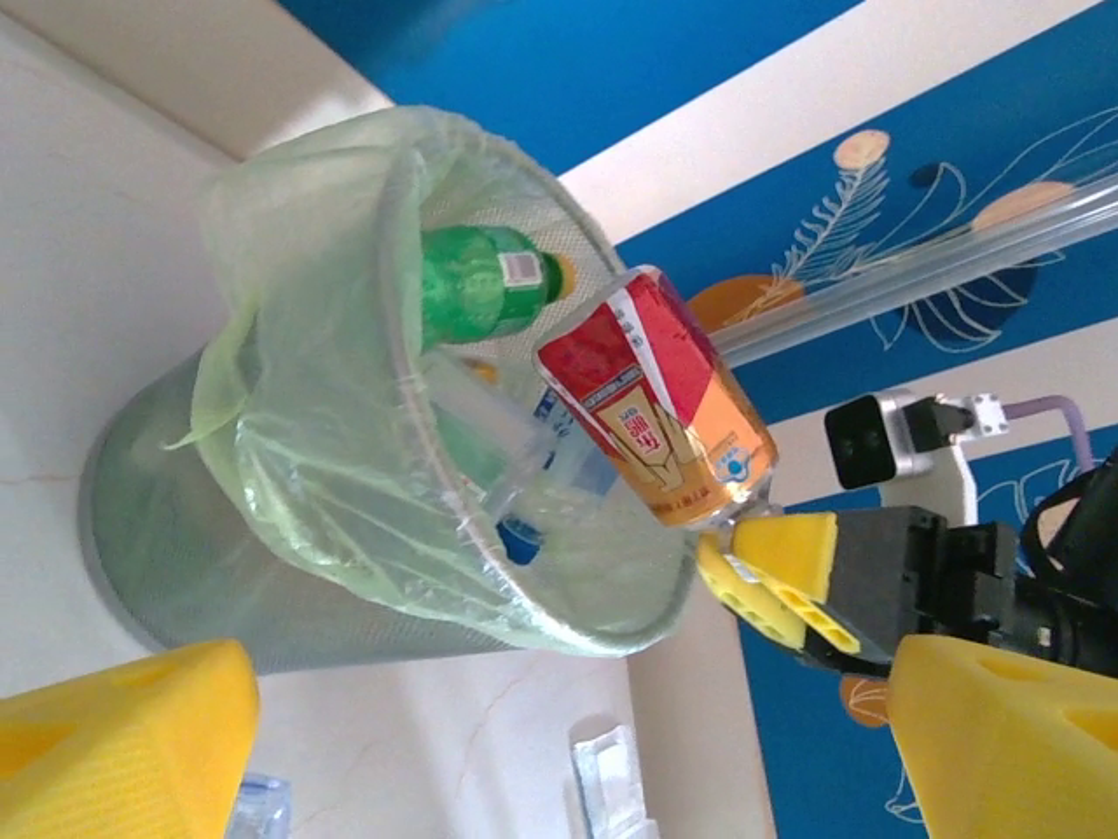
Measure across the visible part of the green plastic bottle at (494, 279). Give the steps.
Physical span ≈ 5.5 cm
Endpoints: (494, 226), (494, 336)
Apparent span = 336 - 226 = 110 px
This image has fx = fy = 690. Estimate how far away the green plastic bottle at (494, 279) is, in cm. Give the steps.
Depth = focal length × physical span / apparent span = 690 × 5.5 / 110 = 34.5 cm
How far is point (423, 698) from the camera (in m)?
0.561
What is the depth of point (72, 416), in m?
0.404
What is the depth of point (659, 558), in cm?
39.1
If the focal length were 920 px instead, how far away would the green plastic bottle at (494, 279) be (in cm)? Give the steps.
Depth = focal length × physical span / apparent span = 920 × 5.5 / 110 = 46.0 cm
